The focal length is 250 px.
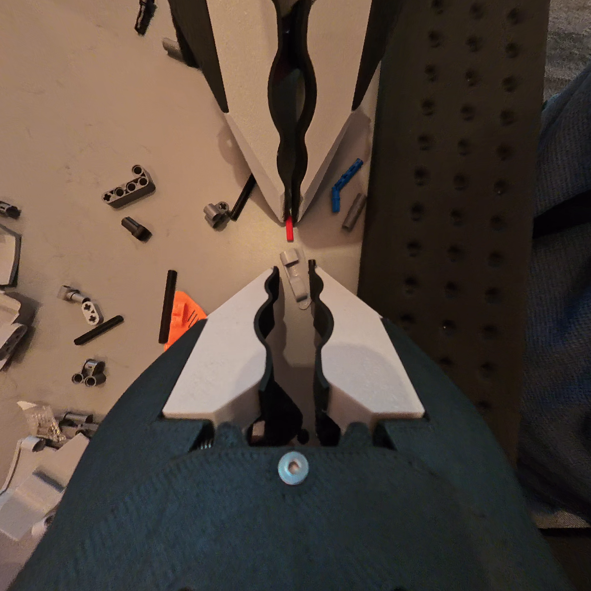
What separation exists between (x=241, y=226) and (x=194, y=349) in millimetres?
105

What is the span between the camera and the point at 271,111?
0.111 metres

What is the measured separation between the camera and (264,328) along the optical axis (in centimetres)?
10.4

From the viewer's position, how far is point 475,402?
0.460 feet

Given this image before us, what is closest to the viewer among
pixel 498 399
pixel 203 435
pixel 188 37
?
pixel 203 435

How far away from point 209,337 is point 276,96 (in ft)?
0.560

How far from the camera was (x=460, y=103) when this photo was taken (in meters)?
0.148

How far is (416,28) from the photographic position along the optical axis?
15.0 cm

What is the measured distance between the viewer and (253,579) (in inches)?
1.45

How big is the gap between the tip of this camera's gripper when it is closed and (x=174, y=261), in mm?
80

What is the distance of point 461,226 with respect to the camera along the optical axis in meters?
0.145

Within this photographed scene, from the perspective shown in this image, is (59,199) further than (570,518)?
No

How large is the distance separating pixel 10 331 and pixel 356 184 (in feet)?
0.758

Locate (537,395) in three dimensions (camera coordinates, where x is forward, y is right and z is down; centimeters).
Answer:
(15.8, 15.5, 6.4)

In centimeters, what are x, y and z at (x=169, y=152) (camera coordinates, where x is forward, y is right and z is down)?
(16.5, -8.4, -9.5)

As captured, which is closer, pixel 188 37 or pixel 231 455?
pixel 231 455

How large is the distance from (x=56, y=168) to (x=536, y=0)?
0.320 m

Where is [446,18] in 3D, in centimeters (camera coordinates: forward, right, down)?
(15.0, 9.1, -16.8)

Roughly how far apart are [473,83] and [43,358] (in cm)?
31.5

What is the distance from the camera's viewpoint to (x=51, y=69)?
16.6cm

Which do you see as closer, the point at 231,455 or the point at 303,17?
the point at 231,455

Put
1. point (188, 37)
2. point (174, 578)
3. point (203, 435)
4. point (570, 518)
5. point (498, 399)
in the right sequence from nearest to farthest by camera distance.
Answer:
point (174, 578) → point (203, 435) → point (188, 37) → point (498, 399) → point (570, 518)

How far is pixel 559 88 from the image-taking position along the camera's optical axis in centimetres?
96.8

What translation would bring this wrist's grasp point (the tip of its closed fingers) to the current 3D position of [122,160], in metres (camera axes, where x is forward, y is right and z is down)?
(0.013, -0.115, -0.074)

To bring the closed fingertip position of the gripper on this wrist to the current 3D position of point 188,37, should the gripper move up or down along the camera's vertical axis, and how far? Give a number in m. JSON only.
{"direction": "up", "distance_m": 0.081}

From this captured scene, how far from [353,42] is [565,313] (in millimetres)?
182

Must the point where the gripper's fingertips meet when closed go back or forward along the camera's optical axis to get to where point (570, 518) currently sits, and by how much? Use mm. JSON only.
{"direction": "forward", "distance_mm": 165}
